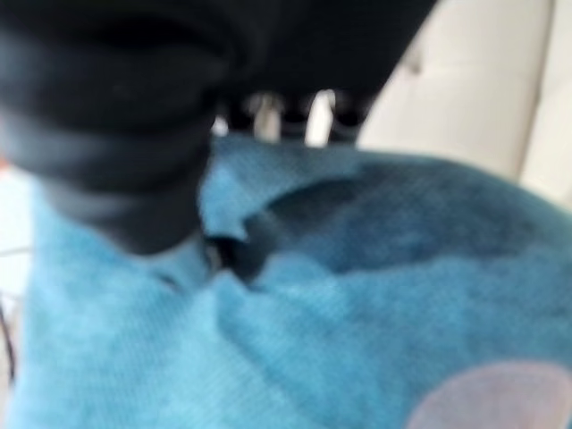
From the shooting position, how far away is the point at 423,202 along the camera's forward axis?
0.106 metres

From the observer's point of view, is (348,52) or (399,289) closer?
(348,52)

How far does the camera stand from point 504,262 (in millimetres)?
101

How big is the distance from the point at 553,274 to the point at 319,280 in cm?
8.3

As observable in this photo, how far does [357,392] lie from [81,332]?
0.106 metres

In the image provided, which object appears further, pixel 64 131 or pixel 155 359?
pixel 155 359

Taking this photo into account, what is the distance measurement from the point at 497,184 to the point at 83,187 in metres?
0.137

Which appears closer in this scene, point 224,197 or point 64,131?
point 64,131

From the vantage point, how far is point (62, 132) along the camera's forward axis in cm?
5.1

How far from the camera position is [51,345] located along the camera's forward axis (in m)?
0.110

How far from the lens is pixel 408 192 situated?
0.350 ft

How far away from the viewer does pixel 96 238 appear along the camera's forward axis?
116mm

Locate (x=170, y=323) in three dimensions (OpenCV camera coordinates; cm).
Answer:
(-3.9, 3.7, 10.9)

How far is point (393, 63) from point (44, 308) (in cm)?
15.2

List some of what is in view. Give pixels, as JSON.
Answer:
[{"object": "fabric", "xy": [357, 294]}]

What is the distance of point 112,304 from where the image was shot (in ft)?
0.365

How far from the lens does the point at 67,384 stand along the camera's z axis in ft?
0.349

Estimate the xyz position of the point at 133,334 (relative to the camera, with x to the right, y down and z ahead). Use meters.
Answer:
(-0.053, 0.041, 0.108)
